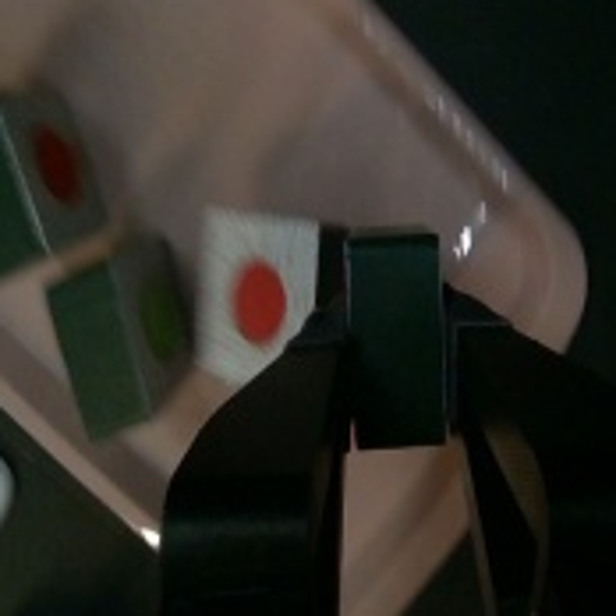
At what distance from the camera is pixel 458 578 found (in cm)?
21.1

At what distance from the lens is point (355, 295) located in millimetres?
113

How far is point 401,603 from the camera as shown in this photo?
21.2cm

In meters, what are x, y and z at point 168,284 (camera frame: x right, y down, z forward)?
(-0.047, -0.006, 0.194)

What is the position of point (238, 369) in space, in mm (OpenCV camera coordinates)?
(-24, 16, 199)

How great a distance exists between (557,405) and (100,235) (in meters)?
0.158

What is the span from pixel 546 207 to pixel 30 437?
7.62 inches

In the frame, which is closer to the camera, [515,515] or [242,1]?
[515,515]

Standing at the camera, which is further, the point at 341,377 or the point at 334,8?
the point at 334,8

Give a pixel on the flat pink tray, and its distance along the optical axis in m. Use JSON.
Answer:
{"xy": [228, 15], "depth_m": 0.180}

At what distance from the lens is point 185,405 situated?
206 mm

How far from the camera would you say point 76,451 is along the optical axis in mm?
207

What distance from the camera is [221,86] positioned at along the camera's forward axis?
0.185 m

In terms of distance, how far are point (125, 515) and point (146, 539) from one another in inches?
0.43

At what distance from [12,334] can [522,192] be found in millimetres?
182

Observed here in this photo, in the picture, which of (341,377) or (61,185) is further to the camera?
(61,185)

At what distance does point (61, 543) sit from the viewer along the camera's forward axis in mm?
221

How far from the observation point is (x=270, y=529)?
73 millimetres
